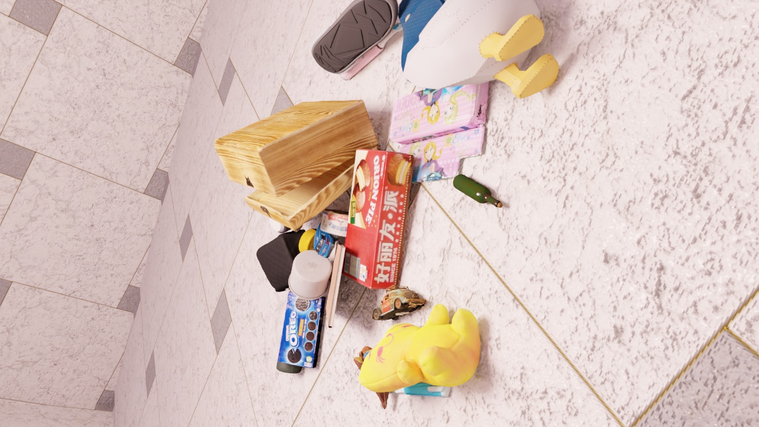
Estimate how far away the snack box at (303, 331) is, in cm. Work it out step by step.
Edge pixels: (307, 299), (295, 373)
True span ≈ 15.7 cm
Apparent span = √((307 − 295)² + (373 − 299)²) = 75 px
Focal length ≈ 540 px
Distance = focal length × true span / apparent span = 540 × 15.7 / 75 = 113.0 cm
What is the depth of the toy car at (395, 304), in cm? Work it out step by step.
Edge pixels: (372, 317), (420, 296)
True span ≈ 8.8 cm
Apparent span = √((420 − 372)² + (317 − 296)²) = 52 px
Distance = focal length × true span / apparent span = 540 × 8.8 / 52 = 91.4 cm
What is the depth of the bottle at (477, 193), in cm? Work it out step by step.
Edge pixels: (454, 177), (502, 206)
True span ≈ 8.2 cm
Apparent span = √((502 − 454)² + (206 − 177)²) = 56 px
Distance = focal length × true span / apparent span = 540 × 8.2 / 56 = 79.1 cm
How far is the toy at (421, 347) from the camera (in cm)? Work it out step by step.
Edge pixels: (363, 357), (480, 347)
True span ≈ 17.3 cm
Apparent span = √((480 − 363)² + (357 − 347)²) = 117 px
Distance = focal length × true span / apparent span = 540 × 17.3 / 117 = 79.8 cm
